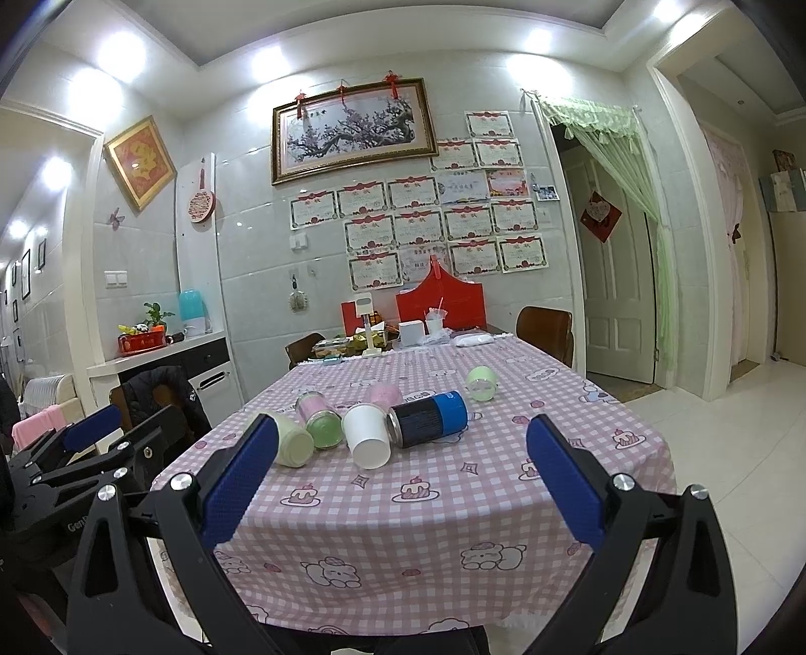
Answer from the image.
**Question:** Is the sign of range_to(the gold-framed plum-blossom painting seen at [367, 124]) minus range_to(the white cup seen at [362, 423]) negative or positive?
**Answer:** Positive.

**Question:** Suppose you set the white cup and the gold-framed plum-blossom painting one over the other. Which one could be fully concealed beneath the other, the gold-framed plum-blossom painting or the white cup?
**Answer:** The white cup.

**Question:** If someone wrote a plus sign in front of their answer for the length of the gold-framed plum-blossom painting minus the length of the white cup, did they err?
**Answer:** No.

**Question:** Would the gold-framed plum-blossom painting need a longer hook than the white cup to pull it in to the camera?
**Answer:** Yes.

